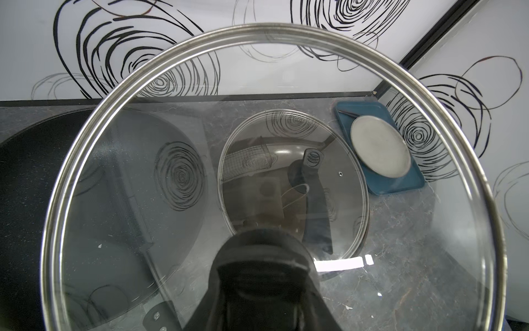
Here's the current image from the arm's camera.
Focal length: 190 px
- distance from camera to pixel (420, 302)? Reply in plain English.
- Around 0.419 metres.
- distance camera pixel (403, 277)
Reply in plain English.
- Estimated at 0.433 metres.
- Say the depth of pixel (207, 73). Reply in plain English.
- Looks like 0.475 metres.
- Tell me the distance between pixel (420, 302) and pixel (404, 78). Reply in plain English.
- roughly 0.523 metres
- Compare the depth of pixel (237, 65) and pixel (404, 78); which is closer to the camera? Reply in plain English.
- Closer: pixel (404, 78)
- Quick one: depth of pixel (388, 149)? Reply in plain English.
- Depth: 0.577 metres.
